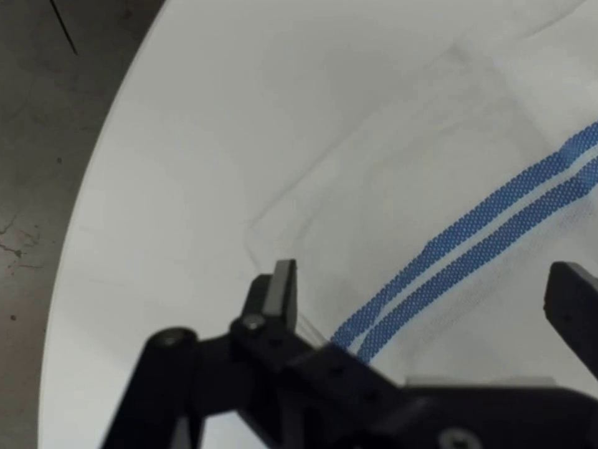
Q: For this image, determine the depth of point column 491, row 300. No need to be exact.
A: 21 centimeters
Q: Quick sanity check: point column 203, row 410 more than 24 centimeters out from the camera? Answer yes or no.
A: no
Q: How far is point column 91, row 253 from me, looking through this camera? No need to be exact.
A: 23 centimeters
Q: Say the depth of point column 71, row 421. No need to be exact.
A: 24 centimeters
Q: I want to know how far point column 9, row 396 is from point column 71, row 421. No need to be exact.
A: 106 centimeters
